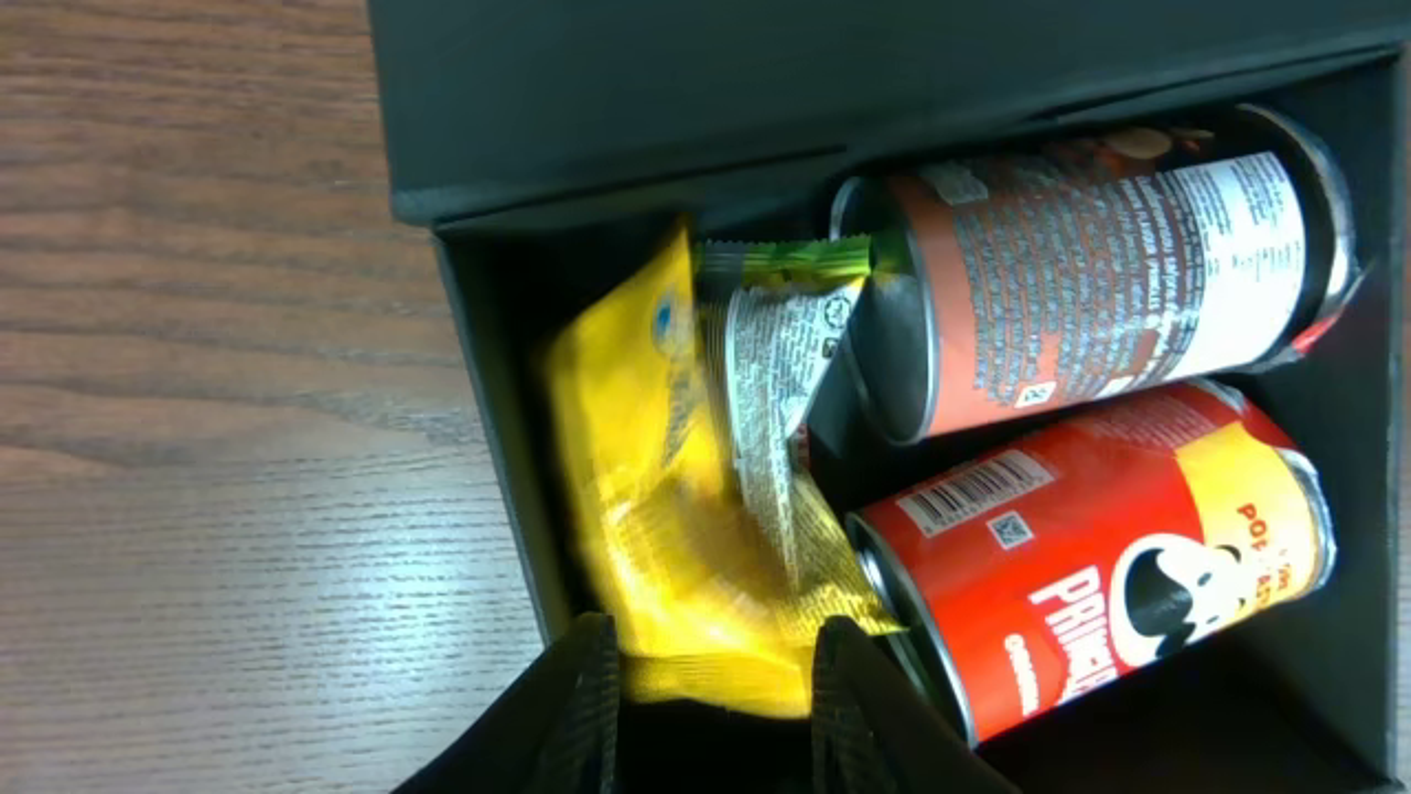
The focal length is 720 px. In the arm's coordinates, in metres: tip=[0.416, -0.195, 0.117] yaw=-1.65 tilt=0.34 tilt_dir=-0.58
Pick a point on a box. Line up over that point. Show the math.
Box: pixel (600, 117)
Where the gripper would land: (657, 502)
Gap right in the picture: about -0.012 m
Gap up in the picture: about 0.076 m
Picture right, in the arm's axes = (cos(yaw), sin(yaw)) = (cos(-1.65), sin(-1.65)) = (-0.079, -0.997)
Picture up, in the arm's axes = (-sin(yaw), cos(yaw)) = (0.997, -0.079)
Move = gap right * picture right + gap up * picture up = -0.012 * (-0.079, -0.997) + 0.076 * (0.997, -0.079) = (0.077, 0.006) m
Target = tip + move = (0.416, -0.195) + (0.077, 0.006) = (0.493, -0.189) m
Length of the move = sqrt(0.077^2 + 0.006^2) = 0.077 m
Lined up to begin with (within 0.02 m)? 0.077 >= 0.02, so no
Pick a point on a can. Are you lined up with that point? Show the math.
Can: pixel (1129, 530)
Where the gripper would land: (657, 502)
Gap right in the picture: about 0.110 m
Gap up in the picture: about -0.007 m
Picture right, in the arm's axes = (cos(yaw), sin(yaw)) = (cos(-1.65), sin(-1.65)) = (-0.079, -0.997)
Picture up, in the arm's axes = (-sin(yaw), cos(yaw)) = (0.997, -0.079)
Move = gap right * picture right + gap up * picture up = 0.110 * (-0.079, -0.997) + (-0.007) * (0.997, -0.079) = (-0.016, -0.109) m
Target = tip + move = (0.416, -0.195) + (-0.016, -0.109) = (0.400, -0.304) m
Length of the move = sqrt((-0.016)^2 + (-0.109)^2) = 0.110 m
Lined up (within 0.02 m)? 0.110 >= 0.02, so no
